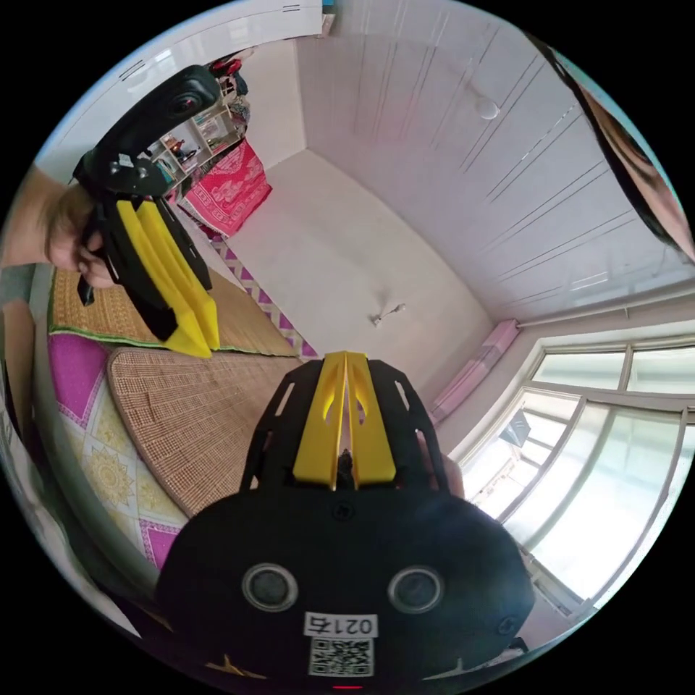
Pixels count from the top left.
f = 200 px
**Question:** How far is the spot at [296, 234] from me, looking through this camera, in metres? Leave out the unit.
**Answer:** 2.84

**Question:** I want to know how far the spot at [410, 295] is from the spot at [448, 310]. (in metres) Leave out the unit.
**Answer:** 0.67

**Question:** If I'm looking through this camera, how far away is the spot at [448, 310], in metres? Leave out the unit.
**Answer:** 2.99

**Question:** What distance separates the spot at [418, 272] from the spot at [409, 242], in metres? Leave out the unit.
**Answer:** 0.53

**Question:** What depth does the camera see the spot at [410, 295] at, in metres? Leave out the unit.
**Answer:** 2.95

**Question:** Looking at this photo, what's the depth of the spot at [289, 179], in metres? Leave out the unit.
**Answer:** 2.79

**Question:** Estimate depth: the spot at [409, 242]. (in metres) Leave out the unit.
**Answer:** 2.92

**Question:** Please tell me the depth of the spot at [418, 272] as seen from the camera. (in metres) Leave out the unit.
**Answer:** 2.94

